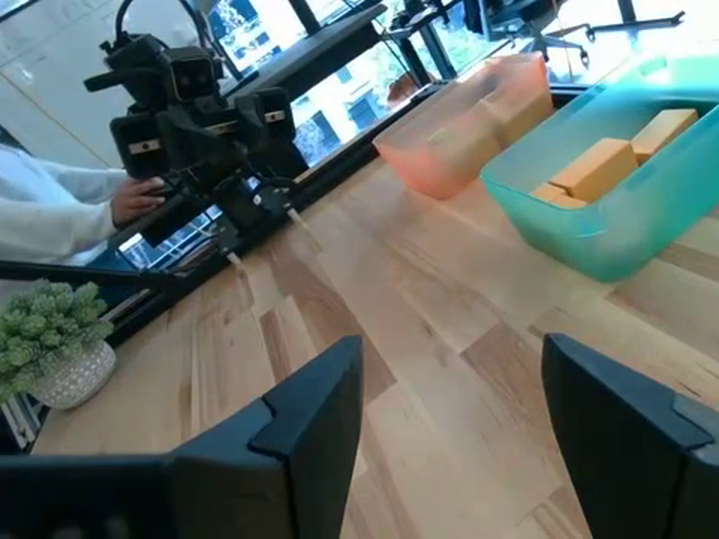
how far to the teal bin at (577, 234) from the fingertips
0.210 m
The orange block at (674, 120): still ahead of the fingertips after they advance 0.42 m in the direction they face?
no
What lateral correction lines the TCP up with the orange block at (674, 120)?
right: 0.199 m
